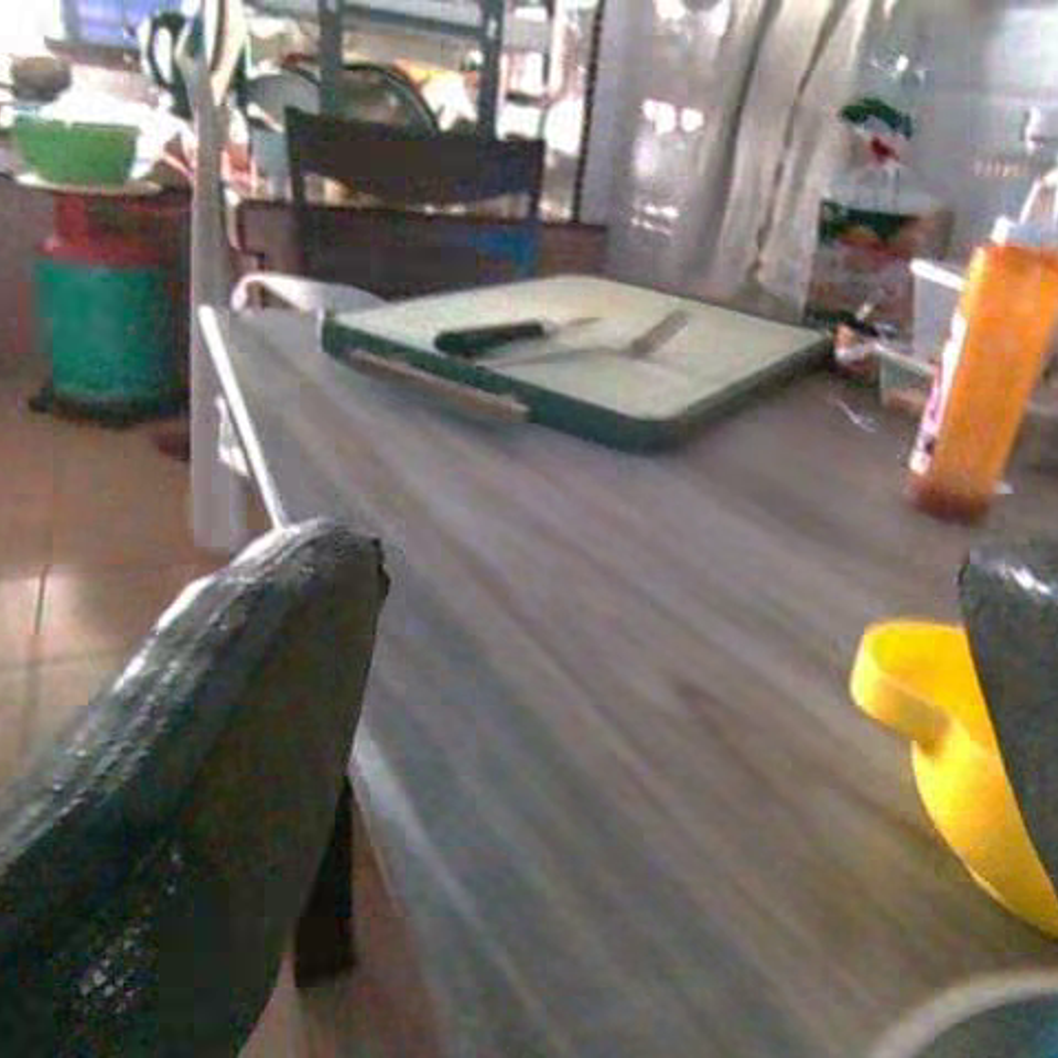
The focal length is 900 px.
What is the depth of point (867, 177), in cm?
83.9
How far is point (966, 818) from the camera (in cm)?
23.1
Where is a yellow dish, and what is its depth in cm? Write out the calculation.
Location: (913, 671)
Opposite edges: (893, 621), (990, 893)
Size in the image = sqrt((990 - 893)**2 + (893 - 621)**2) = 289 px
Real size ~ 7.6 cm
Distance = focal length * real size / size in the image = 900 * 7.6 / 289 = 23.7 cm
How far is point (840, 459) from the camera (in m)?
0.579
